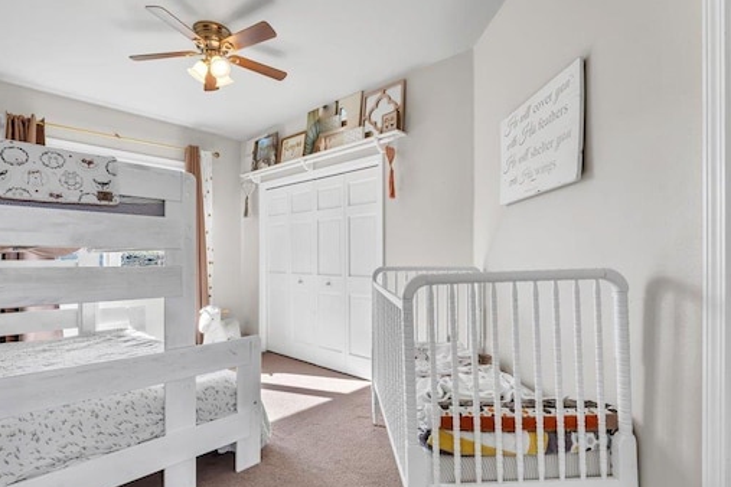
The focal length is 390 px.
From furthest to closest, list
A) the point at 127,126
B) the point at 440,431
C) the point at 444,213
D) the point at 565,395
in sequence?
the point at 127,126
the point at 444,213
the point at 565,395
the point at 440,431

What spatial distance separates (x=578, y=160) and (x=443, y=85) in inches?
62.6

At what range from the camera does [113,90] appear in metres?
3.12

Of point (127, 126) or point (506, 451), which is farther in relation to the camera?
point (127, 126)

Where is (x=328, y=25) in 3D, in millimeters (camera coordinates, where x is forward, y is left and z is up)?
(2389, 231, 1295)

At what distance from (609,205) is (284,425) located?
2.05m

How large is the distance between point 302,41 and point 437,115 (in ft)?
3.46

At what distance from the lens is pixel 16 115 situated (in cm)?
287

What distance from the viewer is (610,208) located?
1.38 m

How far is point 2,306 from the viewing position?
121 centimetres

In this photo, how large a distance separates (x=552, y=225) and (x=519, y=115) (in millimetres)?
596

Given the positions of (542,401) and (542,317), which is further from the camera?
(542,317)

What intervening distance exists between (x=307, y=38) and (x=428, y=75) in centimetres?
94

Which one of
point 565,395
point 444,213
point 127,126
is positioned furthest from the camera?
point 127,126

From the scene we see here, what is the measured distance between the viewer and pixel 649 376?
1.19 m

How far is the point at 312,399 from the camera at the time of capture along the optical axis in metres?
2.81

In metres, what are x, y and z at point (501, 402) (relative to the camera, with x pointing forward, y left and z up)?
(1.23, -0.42, -0.50)

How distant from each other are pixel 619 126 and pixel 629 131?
6 cm

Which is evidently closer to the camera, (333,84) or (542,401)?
(542,401)

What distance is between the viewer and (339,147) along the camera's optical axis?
10.9ft

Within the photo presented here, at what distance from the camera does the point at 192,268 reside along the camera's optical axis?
1704mm

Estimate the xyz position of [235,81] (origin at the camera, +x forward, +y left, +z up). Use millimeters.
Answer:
(3057, 1016, 1256)

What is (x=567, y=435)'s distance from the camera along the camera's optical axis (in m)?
1.16
